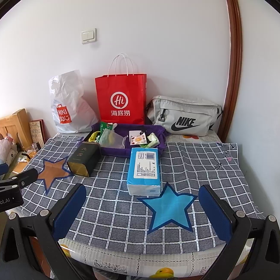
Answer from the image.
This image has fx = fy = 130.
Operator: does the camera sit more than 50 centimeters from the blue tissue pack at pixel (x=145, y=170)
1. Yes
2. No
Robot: 2. No
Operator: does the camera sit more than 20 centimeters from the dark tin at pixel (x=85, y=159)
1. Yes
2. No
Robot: 1. Yes
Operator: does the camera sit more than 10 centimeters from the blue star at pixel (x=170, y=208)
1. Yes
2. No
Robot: 1. Yes
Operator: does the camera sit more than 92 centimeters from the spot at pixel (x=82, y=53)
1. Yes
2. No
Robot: 2. No
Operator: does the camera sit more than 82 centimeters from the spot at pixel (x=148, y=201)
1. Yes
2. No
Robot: 2. No
